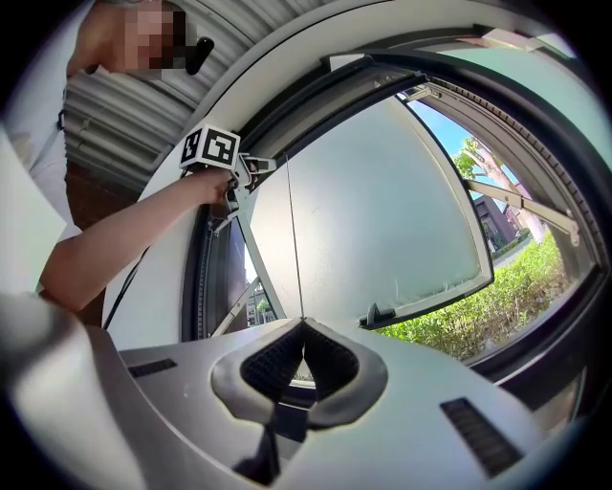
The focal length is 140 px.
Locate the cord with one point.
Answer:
(295, 240)

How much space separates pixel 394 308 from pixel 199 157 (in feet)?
1.955

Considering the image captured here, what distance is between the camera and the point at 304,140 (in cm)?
29.2

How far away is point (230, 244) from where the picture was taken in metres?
0.596

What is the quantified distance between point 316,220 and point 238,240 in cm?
38.8

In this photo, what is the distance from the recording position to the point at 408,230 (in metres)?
0.380

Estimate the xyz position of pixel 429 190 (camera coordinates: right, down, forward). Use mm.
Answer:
(375, -165, 340)

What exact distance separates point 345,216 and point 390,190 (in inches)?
6.52

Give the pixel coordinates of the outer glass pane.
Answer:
(382, 200)

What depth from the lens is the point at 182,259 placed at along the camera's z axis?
1.400ft

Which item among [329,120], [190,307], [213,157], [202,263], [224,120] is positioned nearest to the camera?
[213,157]

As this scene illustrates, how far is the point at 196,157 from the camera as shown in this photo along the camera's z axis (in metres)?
0.162

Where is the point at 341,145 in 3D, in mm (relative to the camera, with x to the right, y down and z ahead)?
(132, -358, 450)

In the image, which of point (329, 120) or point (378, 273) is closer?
point (329, 120)

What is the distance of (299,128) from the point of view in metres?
0.489

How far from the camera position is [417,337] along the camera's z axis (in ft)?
2.245

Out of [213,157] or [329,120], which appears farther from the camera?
[329,120]

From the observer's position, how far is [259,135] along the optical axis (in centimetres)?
49.3

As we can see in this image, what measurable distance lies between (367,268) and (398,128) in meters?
0.487
